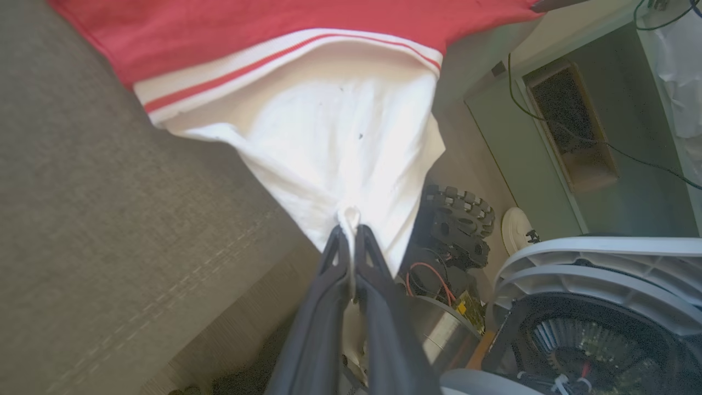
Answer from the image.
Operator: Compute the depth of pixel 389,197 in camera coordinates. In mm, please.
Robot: Around 118 millimeters.
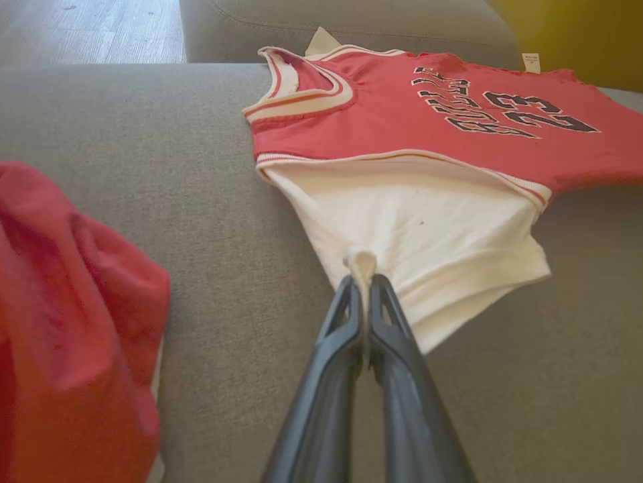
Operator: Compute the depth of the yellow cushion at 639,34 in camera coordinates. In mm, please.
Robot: Around 512 millimeters.
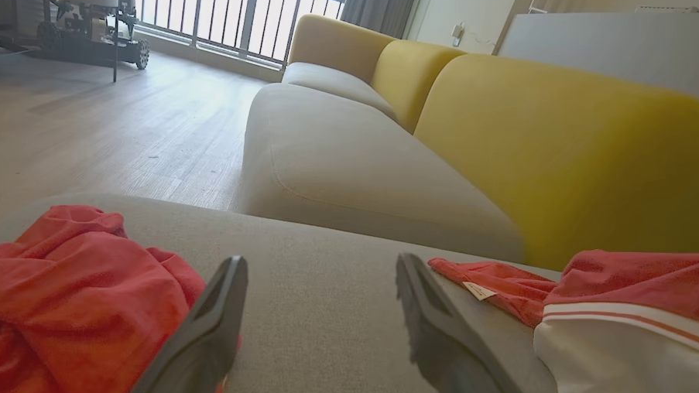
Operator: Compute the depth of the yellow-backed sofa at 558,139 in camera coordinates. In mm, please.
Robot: Around 890 millimeters.
